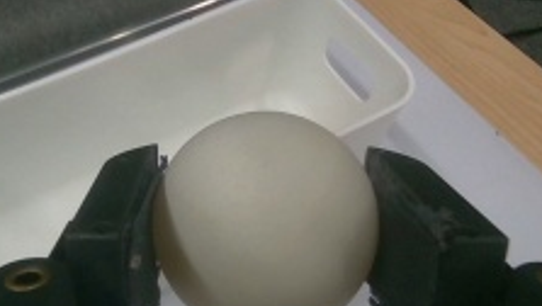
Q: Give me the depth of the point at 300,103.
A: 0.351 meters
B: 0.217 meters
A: A
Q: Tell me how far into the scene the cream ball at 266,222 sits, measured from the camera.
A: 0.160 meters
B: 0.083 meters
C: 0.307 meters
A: B
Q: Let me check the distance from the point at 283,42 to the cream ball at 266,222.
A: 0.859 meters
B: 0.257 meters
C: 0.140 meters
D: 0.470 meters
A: B
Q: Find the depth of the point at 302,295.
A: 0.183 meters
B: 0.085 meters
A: B
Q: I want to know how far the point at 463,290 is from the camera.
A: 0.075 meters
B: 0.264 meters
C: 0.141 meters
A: A
